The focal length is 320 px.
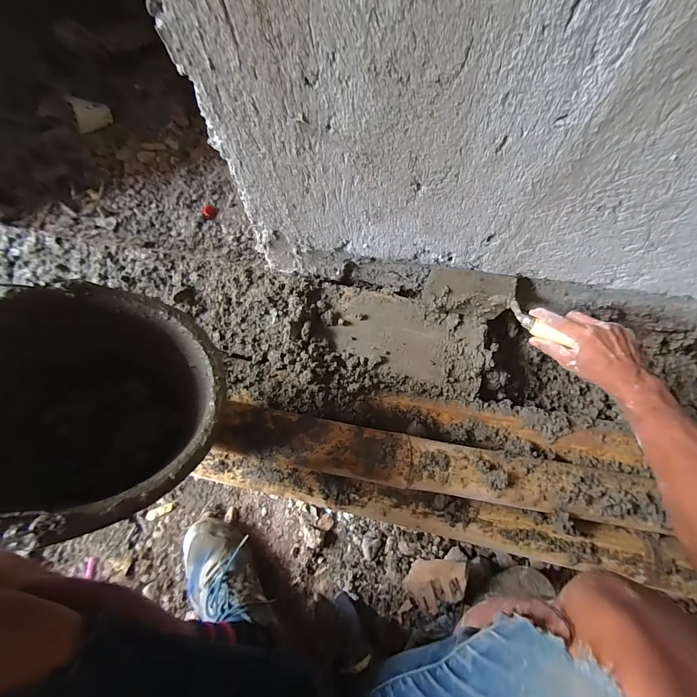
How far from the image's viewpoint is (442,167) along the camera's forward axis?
0.339 m

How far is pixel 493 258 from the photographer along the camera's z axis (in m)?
0.460

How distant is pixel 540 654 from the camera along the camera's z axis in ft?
0.622

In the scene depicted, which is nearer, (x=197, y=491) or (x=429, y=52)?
(x=429, y=52)

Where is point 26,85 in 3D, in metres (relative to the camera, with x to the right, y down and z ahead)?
(-0.883, -0.722, 0.873)

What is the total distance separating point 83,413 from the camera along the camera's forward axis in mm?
387

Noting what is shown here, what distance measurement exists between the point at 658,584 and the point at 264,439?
0.592 metres

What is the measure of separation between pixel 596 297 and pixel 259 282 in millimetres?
580

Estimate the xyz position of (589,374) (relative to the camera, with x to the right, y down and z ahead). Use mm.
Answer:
(322, 34, 424)

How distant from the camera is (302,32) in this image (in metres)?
0.250

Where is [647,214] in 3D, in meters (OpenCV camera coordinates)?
(0.325, -0.146, 0.346)

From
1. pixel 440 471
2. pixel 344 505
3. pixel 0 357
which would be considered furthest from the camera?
pixel 344 505

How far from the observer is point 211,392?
33.9cm

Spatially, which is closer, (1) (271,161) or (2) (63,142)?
(1) (271,161)

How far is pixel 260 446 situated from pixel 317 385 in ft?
0.421

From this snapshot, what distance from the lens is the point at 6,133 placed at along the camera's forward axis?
871mm

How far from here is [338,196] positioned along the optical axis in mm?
403

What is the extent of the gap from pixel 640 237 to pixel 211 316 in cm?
64.2

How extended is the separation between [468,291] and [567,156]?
240mm

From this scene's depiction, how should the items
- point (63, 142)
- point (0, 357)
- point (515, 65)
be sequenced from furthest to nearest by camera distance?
point (63, 142) → point (0, 357) → point (515, 65)

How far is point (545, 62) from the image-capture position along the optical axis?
0.792ft

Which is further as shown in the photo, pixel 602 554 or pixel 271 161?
pixel 602 554

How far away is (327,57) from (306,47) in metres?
0.018
